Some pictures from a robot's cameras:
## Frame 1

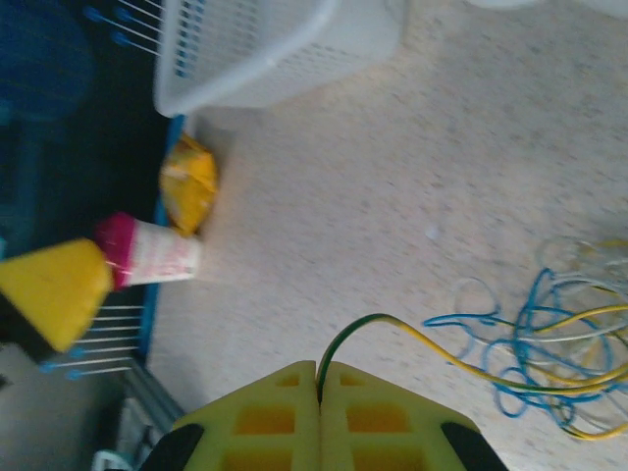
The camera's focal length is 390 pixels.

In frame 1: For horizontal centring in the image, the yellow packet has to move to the right.
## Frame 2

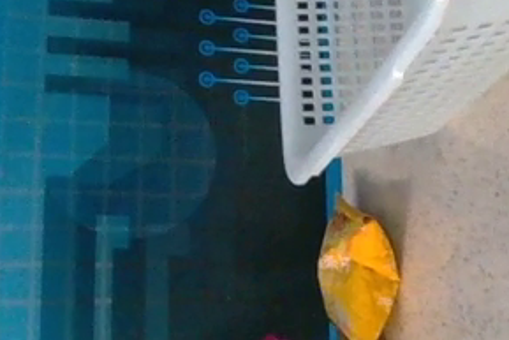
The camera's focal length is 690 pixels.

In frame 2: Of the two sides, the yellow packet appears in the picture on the right.
